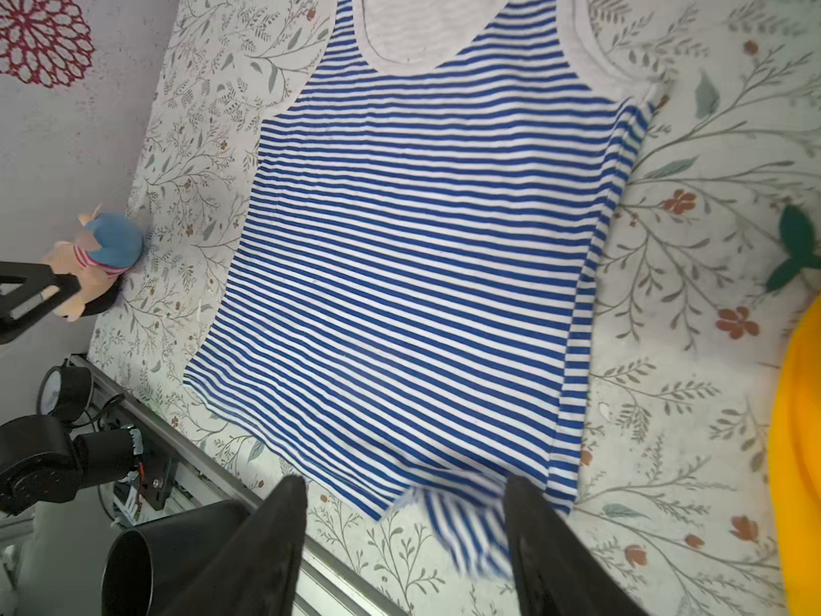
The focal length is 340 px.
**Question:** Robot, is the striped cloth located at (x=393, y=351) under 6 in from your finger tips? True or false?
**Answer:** False.

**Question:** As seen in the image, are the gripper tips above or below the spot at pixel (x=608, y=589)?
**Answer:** Above.

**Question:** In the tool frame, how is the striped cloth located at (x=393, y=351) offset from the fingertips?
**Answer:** 0.5 in left, 3.5 in down, 7.8 in forward.

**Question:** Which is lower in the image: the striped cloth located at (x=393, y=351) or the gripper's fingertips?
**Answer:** The gripper's fingertips.

